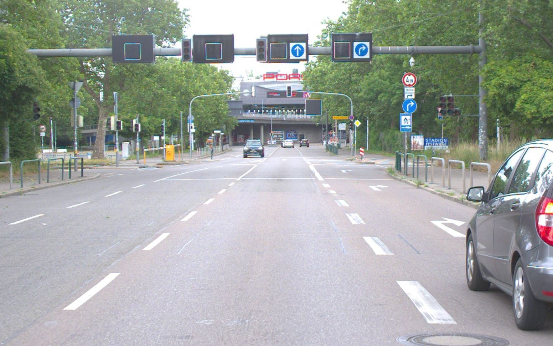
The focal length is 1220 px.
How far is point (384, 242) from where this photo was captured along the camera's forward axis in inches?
702

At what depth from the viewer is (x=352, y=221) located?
73.3ft

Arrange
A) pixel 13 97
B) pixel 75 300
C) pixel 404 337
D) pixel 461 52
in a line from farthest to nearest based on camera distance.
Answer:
pixel 461 52 > pixel 13 97 > pixel 75 300 > pixel 404 337

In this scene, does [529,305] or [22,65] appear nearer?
[529,305]

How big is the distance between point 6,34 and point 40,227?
30.9 m

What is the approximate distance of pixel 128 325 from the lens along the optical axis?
398 inches

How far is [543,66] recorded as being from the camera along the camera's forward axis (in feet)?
148

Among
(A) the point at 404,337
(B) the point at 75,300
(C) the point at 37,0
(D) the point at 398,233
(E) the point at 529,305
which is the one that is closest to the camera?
(A) the point at 404,337

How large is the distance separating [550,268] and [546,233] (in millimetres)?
298

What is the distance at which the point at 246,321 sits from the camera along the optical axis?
10.3 metres

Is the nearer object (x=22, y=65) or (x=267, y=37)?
(x=22, y=65)

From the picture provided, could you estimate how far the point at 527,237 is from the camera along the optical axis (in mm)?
9152

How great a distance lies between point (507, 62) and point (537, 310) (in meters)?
37.4

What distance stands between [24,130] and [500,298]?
4582 centimetres

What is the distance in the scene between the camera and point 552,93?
43.2m

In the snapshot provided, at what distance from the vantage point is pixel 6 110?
5154 cm

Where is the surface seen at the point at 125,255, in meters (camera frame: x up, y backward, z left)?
(-1.07, -15.98, 1.97)

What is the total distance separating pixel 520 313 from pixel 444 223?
444 inches

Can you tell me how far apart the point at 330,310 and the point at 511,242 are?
1.72 metres

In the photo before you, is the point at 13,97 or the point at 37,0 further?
the point at 13,97

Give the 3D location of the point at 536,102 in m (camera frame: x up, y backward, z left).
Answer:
(2.51, -43.35, -9.26)

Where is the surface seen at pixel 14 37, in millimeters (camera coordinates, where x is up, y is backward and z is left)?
(5095, -46545, 9967)

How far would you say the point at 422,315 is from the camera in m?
10.7
